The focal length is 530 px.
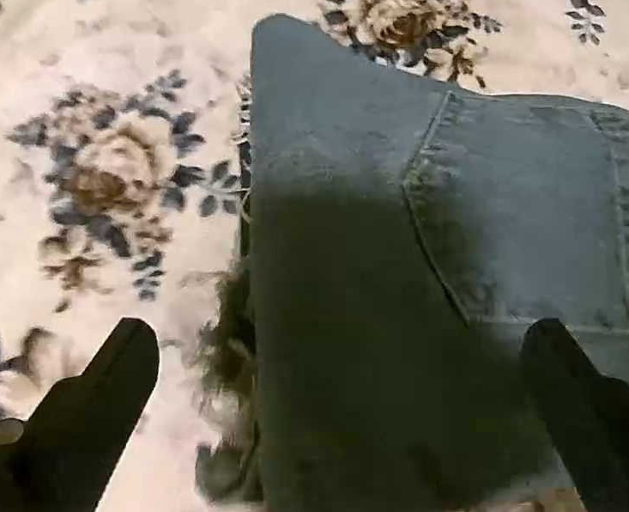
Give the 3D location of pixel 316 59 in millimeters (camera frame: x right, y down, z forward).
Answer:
(0, -103, 266)

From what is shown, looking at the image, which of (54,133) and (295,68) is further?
(54,133)

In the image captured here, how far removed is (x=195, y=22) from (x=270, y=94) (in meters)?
0.31

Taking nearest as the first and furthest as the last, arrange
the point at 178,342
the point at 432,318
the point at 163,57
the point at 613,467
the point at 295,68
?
the point at 613,467, the point at 432,318, the point at 295,68, the point at 178,342, the point at 163,57

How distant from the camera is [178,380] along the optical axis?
1.271 feet

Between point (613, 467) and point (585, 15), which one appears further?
point (585, 15)

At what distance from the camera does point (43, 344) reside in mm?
389

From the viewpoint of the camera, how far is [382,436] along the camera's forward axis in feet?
0.60

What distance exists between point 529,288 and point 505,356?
0.04 meters

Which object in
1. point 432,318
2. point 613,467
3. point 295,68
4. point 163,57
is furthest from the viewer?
point 163,57

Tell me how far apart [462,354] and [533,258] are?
0.201 ft

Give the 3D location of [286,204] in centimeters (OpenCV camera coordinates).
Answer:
(-1.2, -2.2, 22.1)

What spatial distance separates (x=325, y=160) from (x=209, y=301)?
211 mm

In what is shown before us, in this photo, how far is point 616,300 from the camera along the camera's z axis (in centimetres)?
22.3

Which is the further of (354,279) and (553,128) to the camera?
(553,128)

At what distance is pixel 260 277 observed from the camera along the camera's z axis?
0.21 metres

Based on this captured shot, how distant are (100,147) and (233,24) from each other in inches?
7.32

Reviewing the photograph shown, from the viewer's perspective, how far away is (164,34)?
1.611ft

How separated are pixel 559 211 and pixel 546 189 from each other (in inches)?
0.54

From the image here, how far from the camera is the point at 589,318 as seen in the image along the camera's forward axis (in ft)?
0.71

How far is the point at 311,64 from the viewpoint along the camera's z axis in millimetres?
264

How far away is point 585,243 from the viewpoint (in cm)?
23.4

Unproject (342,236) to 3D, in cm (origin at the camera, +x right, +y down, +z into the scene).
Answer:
(1.2, -0.8, 21.7)
